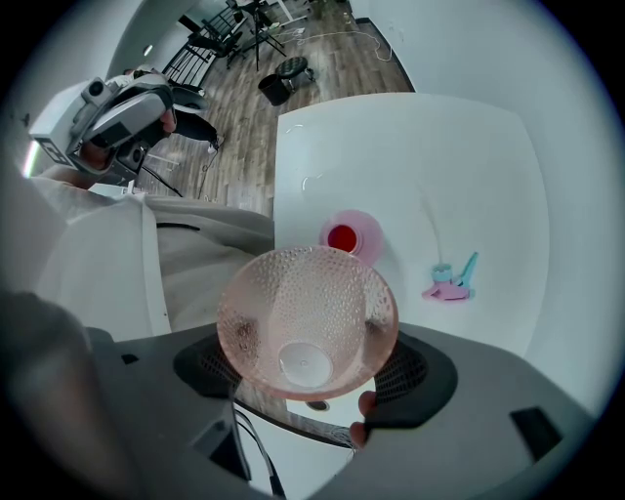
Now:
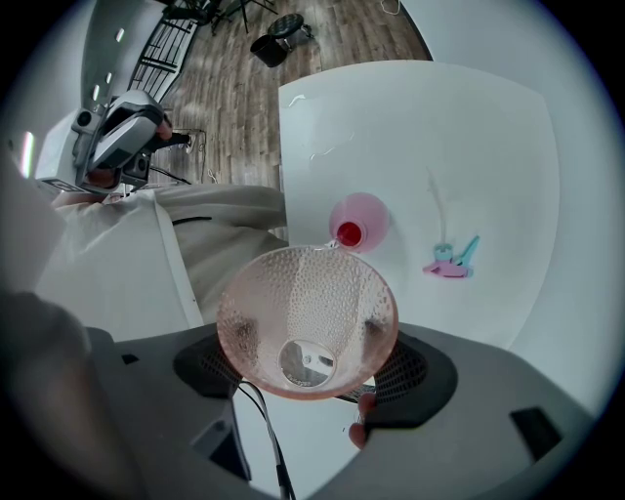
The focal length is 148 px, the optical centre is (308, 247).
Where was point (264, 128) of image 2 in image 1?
[262, 162]
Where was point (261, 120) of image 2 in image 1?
[260, 154]
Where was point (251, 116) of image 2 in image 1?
[252, 149]
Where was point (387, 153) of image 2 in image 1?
[378, 176]
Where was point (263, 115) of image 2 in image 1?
[263, 150]
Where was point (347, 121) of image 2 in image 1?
[340, 147]
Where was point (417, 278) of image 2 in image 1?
[416, 304]
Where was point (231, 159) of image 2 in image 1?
[229, 188]
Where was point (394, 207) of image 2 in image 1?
[387, 229]
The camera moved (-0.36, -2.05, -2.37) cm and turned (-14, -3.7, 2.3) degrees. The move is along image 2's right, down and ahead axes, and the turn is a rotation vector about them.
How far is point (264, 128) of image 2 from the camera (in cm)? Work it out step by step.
In image 1: (262, 162)
Lens distortion: too large to triangulate
Depth by eye ~ 107.7 cm
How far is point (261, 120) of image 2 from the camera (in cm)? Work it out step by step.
In image 1: (260, 154)
Lens distortion: too large to triangulate
Depth by eye ~ 106.5 cm
